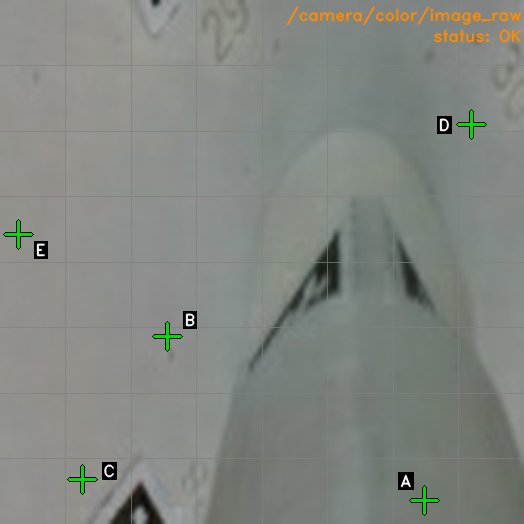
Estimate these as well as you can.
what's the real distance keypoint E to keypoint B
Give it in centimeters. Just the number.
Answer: 3
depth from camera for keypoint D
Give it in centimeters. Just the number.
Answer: 14
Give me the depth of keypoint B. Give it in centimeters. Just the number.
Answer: 15
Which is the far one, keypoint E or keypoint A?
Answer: keypoint E
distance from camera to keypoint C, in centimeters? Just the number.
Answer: 16
